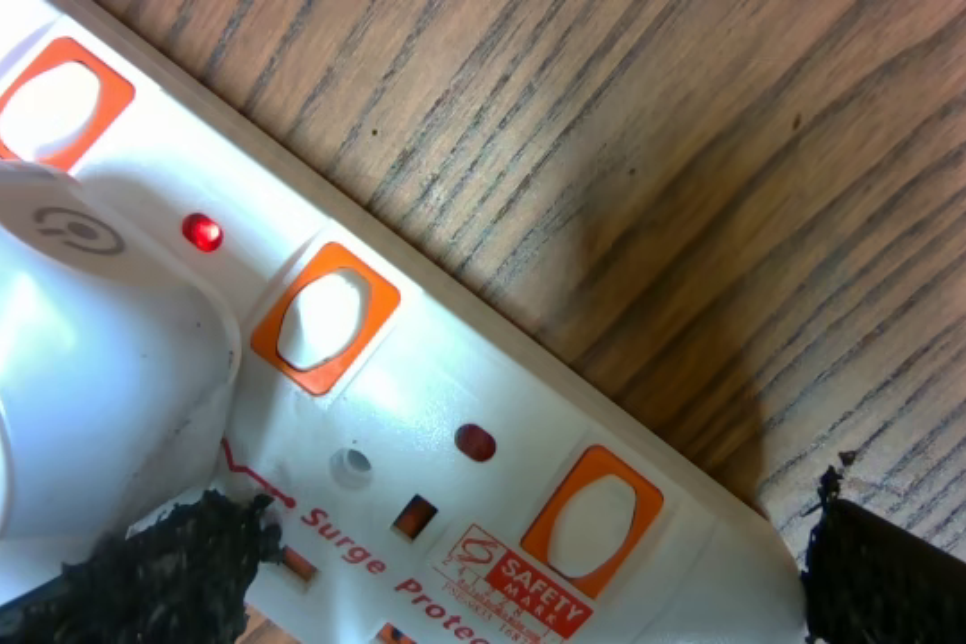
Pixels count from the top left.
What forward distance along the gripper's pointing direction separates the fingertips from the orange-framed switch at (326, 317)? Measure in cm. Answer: 1.3 cm.
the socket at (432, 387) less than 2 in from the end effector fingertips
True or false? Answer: True.
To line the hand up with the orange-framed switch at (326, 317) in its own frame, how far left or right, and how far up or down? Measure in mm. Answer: Left 34 mm, then up 32 mm.
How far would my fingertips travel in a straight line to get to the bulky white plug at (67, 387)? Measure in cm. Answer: 6.6 cm.
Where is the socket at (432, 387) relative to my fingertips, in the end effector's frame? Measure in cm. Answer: Left 1.7 cm, then up 2.2 cm, then forward 1.0 cm.
